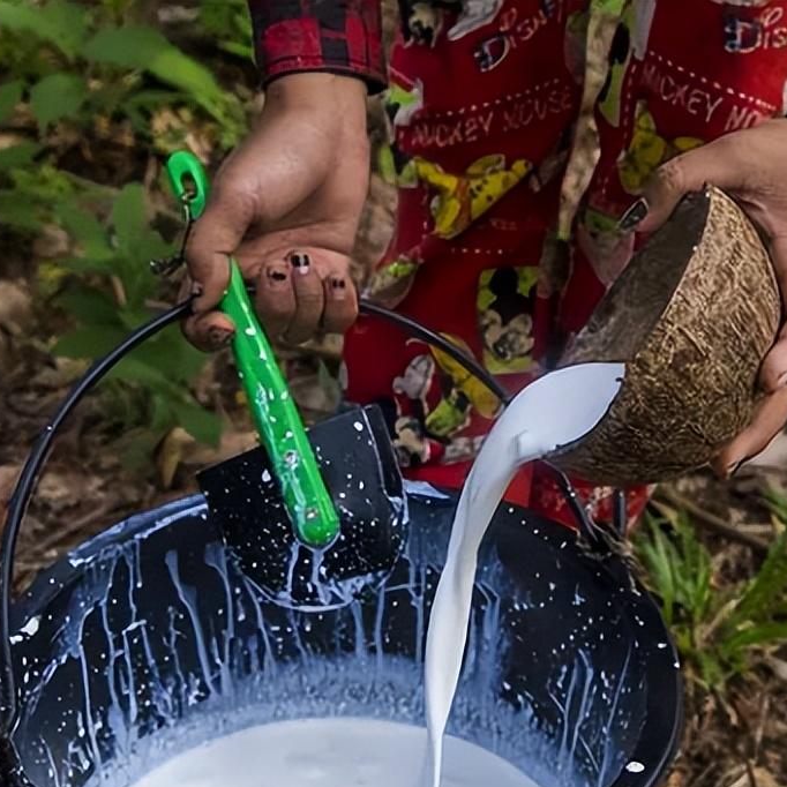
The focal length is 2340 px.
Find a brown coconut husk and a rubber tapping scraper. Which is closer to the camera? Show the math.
Brown coconut husk: pixel (680, 345), depth ≈ 96.4 cm
Rubber tapping scraper: pixel (298, 472), depth ≈ 114.1 cm
Comparison: 96.4 < 114.1
Closer to the camera: brown coconut husk
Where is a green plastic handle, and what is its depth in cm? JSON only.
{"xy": [267, 388], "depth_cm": 113.0}
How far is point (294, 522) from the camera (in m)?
1.151
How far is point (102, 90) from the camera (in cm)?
165.4
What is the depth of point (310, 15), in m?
1.159
